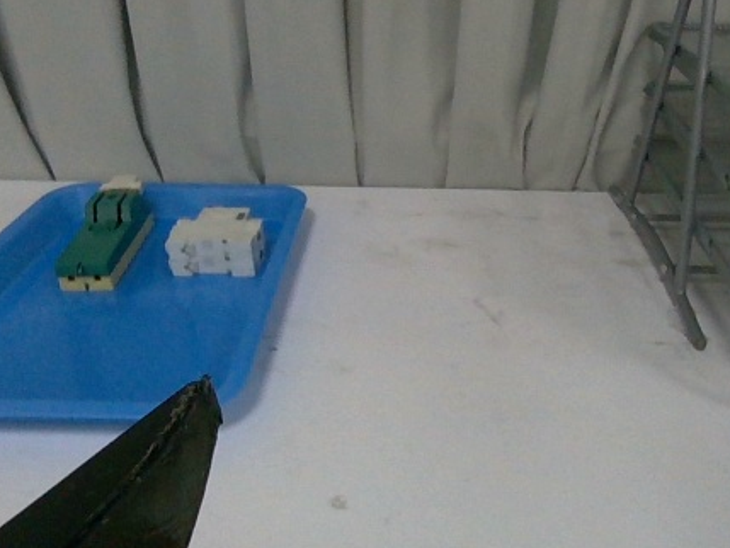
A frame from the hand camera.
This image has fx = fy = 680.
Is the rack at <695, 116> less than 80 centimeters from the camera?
Yes.
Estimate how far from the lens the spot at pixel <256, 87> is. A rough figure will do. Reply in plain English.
It's about 68 centimeters away.
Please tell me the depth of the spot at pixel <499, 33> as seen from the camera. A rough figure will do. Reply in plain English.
The depth is 62 centimeters.
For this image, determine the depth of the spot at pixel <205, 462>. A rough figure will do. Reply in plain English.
The depth is 10 centimeters.
